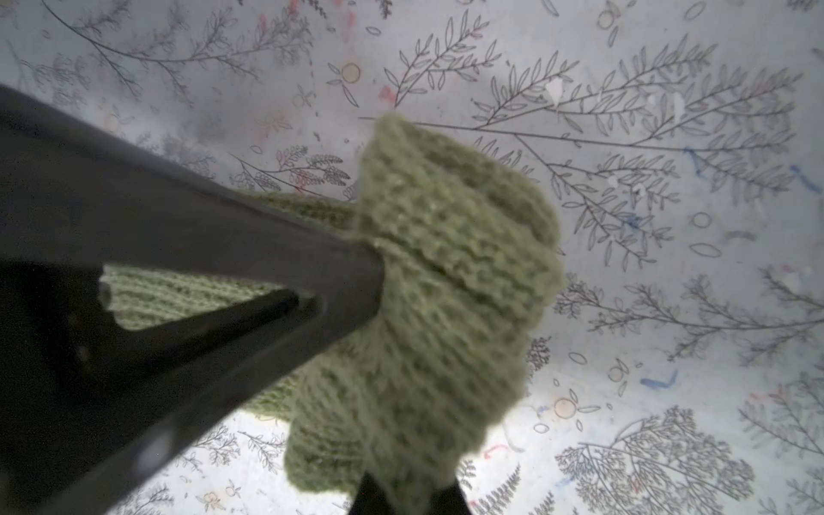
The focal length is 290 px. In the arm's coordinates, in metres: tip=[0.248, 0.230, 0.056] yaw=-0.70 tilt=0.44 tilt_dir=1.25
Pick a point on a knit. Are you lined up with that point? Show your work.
Knit: at (393, 403)
Spot straight below the gripper: (425, 365)
Gap right in the picture ≈ 0.002 m
Gap up in the picture ≈ 0.024 m, after correcting for the viewing angle (in raw pixels, the point is below the landing spot)
Picture right, in the arm's axes = (cos(yaw), sin(yaw)) = (cos(-0.70), sin(-0.70)) = (0.765, -0.644)
Picture up, in the arm's axes = (-sin(yaw), cos(yaw)) = (0.644, 0.765)
Move = gap right × picture right + gap up × picture up = 0.002 × (0.765, -0.644) + 0.024 × (0.644, 0.765) = (0.017, 0.017) m
New position = tip + move = (0.248, 0.230) + (0.017, 0.017) = (0.265, 0.247) m
Length of the move = √(0.017² + 0.017²) = 0.024 m
Lined up (within 0.02 m)? 0.024 ≥ 0.02, so no
